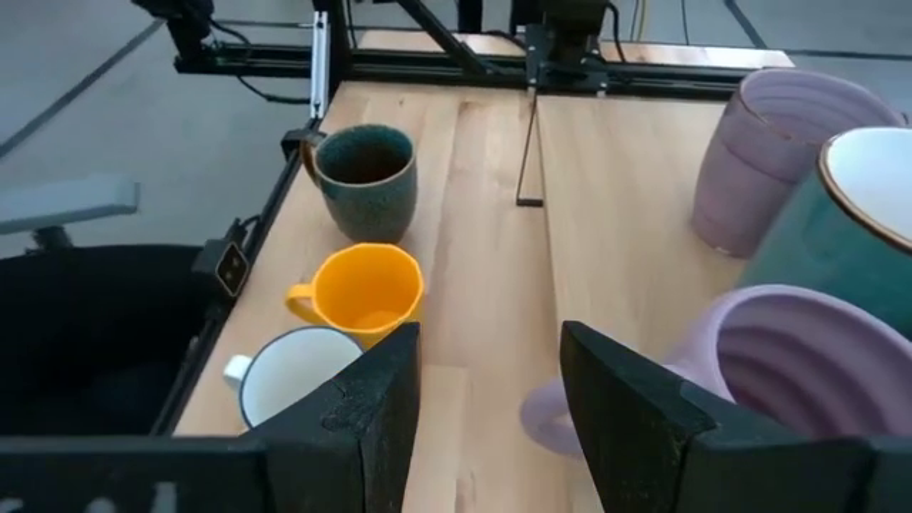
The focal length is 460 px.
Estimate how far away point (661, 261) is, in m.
0.324
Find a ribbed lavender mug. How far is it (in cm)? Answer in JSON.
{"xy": [793, 107], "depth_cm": 29.4}
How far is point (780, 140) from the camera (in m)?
0.249
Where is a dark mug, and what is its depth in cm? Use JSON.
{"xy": [359, 161], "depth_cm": 49.5}
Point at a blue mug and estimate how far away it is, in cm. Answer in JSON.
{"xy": [834, 250], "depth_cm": 19.5}
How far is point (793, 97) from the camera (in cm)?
29.2
